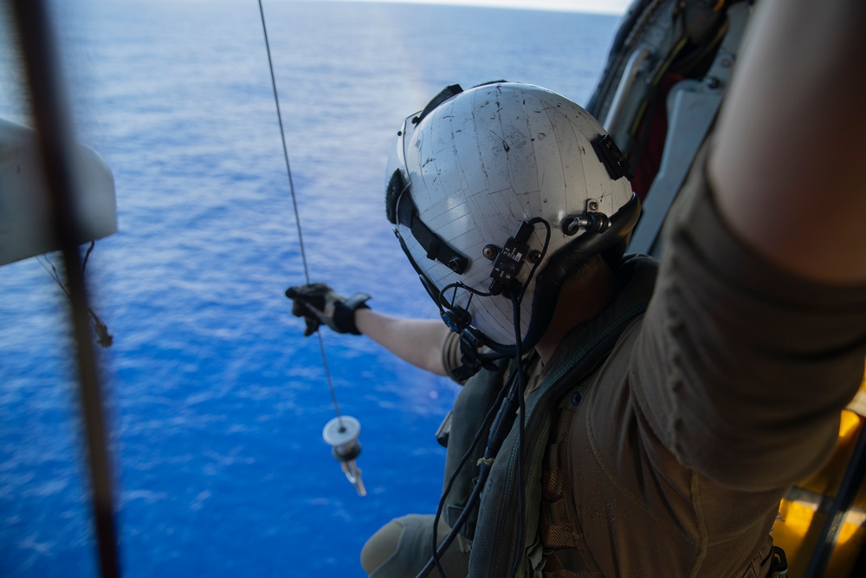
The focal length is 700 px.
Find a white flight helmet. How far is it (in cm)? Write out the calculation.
Position in the image: (505, 204)
Edges: (487, 344), (520, 84)
Size in the image = √((520 − 487)² + (344 − 84)²) = 262 px
Physical size ≈ 27.1 cm
Distance from the camera = focal length × physical size ÷ size in the image = 700 × 27.1 ÷ 262 = 72.4 cm
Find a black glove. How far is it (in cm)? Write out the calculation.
Position in the image: (326, 308)
Edges: (286, 295), (369, 308)
Size in the image = √((369 − 286)² + (308 − 295)²) = 84 px
Physical size ≈ 15.0 cm
Distance from the camera = focal length × physical size ÷ size in the image = 700 × 15.0 ÷ 84 = 125.0 cm
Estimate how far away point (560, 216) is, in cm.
70.7
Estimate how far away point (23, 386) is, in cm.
169.7
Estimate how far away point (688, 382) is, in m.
0.399
